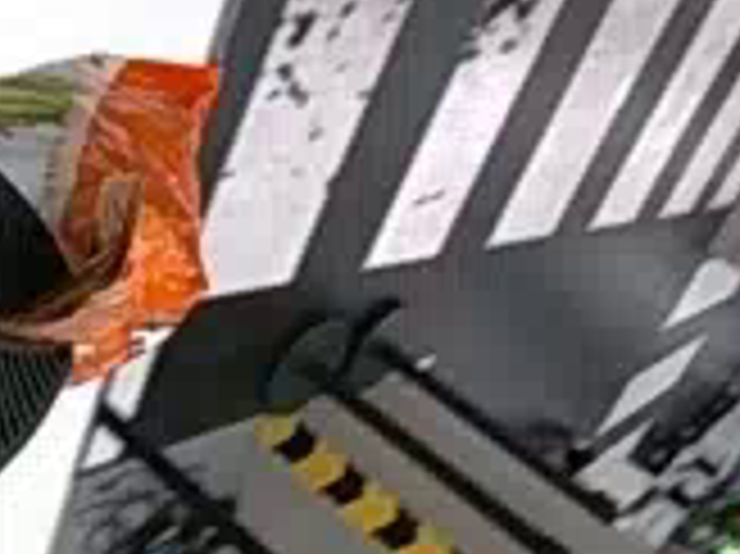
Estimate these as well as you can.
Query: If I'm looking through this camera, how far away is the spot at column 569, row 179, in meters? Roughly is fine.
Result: Around 3.59 meters.
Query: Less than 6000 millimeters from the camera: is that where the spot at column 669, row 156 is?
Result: Yes
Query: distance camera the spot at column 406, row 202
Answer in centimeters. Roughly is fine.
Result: Estimated at 271 centimeters.
